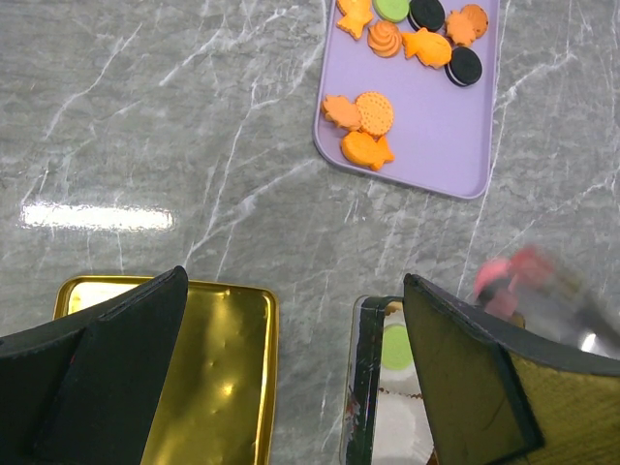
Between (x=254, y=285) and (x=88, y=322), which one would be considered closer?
(x=88, y=322)

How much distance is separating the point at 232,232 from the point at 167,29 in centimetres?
19.4

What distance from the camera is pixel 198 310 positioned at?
326 millimetres

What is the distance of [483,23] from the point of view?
1.536ft

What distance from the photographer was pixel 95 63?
1.047ft

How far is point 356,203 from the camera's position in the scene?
0.393m

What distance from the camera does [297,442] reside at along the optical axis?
0.349 m

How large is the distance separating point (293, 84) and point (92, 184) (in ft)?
0.685

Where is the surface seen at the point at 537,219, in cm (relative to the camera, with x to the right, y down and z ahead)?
(29.4, -2.0, 48.3)

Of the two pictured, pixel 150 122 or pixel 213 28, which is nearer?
pixel 150 122

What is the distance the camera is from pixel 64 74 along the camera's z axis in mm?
310

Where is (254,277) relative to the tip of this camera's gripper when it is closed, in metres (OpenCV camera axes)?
(-0.044, 0.021, 0.200)

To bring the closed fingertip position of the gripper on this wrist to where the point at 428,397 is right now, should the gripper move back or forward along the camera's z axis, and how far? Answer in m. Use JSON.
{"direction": "back", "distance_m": 0.032}

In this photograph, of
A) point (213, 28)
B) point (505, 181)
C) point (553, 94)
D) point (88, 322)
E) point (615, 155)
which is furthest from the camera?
point (615, 155)

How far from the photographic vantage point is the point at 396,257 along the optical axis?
404 millimetres

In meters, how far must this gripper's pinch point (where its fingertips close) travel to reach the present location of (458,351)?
0.071

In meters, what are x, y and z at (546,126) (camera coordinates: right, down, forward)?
(0.322, -0.147, 0.506)

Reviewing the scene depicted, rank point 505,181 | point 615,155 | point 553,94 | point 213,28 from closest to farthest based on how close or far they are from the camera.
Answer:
point 213,28
point 505,181
point 553,94
point 615,155

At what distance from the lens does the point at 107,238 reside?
12.19 inches

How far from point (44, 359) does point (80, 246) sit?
268mm

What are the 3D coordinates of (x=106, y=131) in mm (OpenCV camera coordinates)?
(-171, -87, 317)

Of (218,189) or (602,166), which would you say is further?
(602,166)

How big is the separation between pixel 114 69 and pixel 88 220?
0.436 feet

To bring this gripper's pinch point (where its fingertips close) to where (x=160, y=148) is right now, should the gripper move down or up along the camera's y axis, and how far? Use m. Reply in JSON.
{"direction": "up", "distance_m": 0.093}

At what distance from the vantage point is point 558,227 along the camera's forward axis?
0.495m

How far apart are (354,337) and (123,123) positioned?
28.5cm

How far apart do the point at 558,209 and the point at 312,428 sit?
41.8 cm
